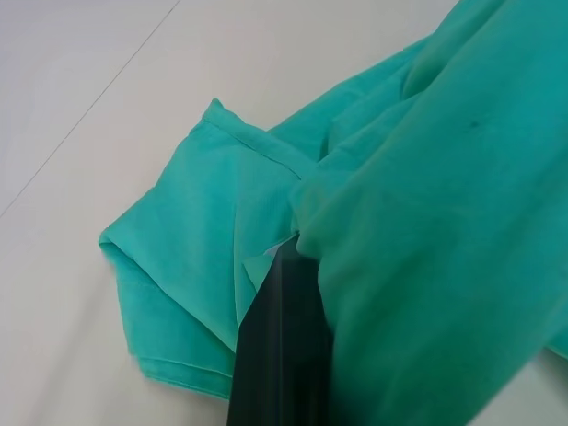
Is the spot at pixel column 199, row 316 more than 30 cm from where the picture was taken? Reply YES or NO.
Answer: NO
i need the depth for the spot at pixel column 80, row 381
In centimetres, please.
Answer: ~15.3 cm
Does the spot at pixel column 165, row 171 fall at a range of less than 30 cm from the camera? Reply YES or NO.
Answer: YES
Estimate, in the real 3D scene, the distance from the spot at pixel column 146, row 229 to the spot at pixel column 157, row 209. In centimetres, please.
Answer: ~1.0 cm
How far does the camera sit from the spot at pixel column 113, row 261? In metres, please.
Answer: ~0.163 m
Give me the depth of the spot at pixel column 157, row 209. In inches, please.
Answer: ~6.3 in
